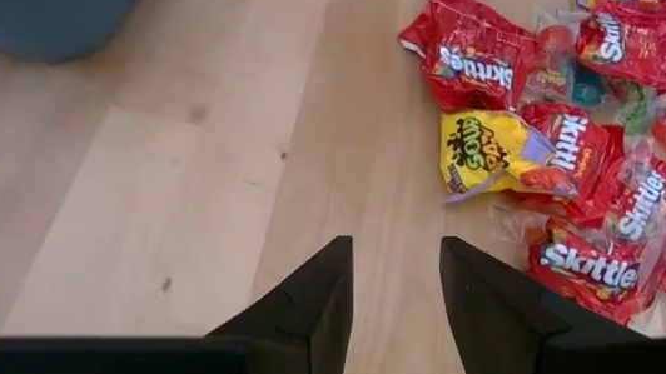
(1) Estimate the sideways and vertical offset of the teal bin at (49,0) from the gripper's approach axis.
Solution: left by 6 in and up by 3 in
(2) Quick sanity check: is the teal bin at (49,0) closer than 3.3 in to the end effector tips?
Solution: no
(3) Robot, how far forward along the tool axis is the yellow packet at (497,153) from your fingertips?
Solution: roughly 5 in
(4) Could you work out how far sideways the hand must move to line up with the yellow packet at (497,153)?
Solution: right by 2 in
